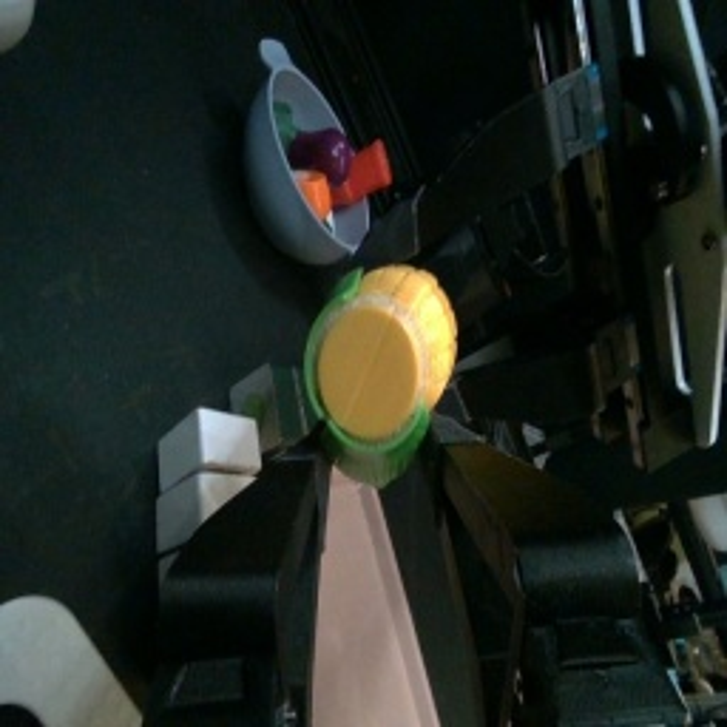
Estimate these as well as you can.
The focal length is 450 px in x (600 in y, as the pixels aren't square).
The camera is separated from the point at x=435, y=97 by 693 mm.
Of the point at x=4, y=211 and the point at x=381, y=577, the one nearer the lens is the point at x=4, y=211.
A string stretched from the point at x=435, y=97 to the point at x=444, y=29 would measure 71 mm.
